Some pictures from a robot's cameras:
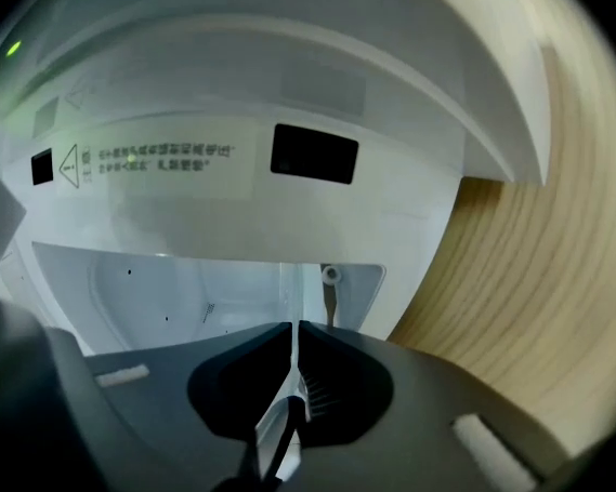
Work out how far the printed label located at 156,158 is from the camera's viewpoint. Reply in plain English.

It's 2.8 centimeters away.

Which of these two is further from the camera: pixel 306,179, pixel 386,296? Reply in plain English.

My answer is pixel 386,296.

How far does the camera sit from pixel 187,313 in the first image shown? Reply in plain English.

The depth is 24.4 centimeters.

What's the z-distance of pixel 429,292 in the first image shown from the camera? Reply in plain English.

The depth is 8.4 centimeters.

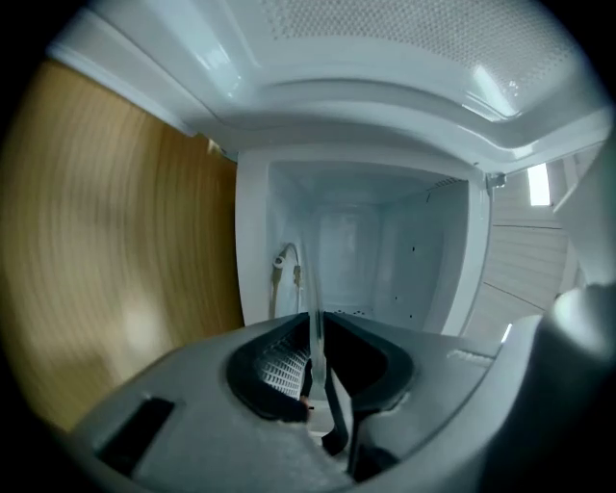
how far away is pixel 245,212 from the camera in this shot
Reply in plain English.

Close to 10.8 centimeters.

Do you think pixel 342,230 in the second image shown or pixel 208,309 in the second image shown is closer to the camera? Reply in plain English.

It looks like pixel 208,309 in the second image shown is nearer.

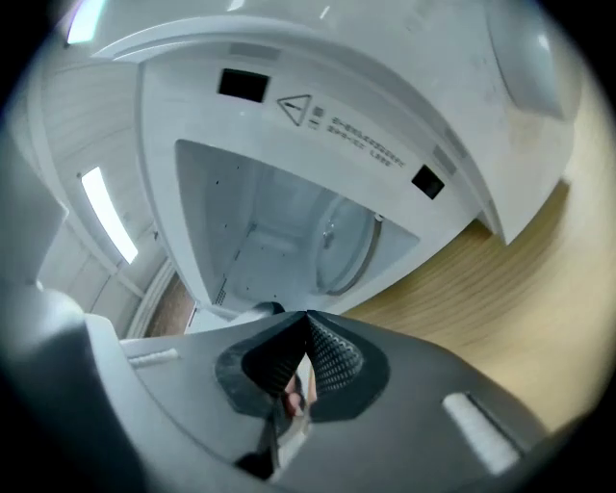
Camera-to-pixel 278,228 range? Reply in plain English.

Depth: 41.7 centimeters.

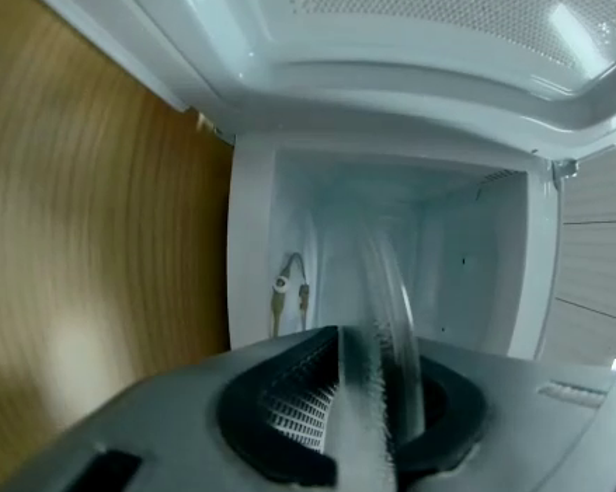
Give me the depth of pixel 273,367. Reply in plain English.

It's roughly 7.3 centimeters from the lens.

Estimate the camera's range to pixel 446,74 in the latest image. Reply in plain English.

The camera is 5.8 centimeters from pixel 446,74 in the latest image.

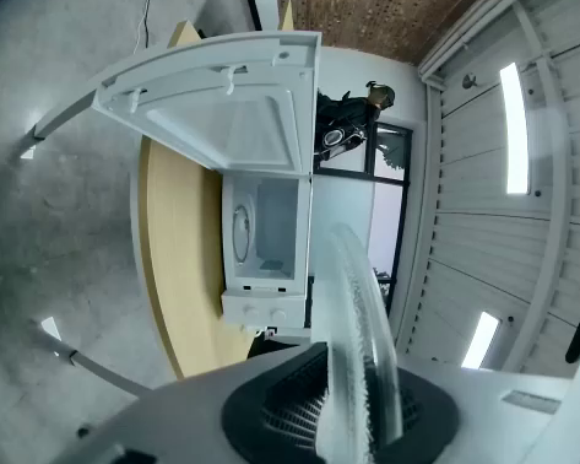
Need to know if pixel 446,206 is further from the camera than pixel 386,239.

no

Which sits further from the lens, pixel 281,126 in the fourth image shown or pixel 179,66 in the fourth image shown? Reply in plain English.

Pixel 281,126 in the fourth image shown is farther.

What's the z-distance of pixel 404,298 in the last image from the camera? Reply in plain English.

278.8 centimeters or so.

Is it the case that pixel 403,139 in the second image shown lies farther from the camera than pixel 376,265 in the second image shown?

no

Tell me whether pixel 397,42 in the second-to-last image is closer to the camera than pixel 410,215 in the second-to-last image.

yes

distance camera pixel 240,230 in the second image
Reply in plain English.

Around 11.1 centimeters.

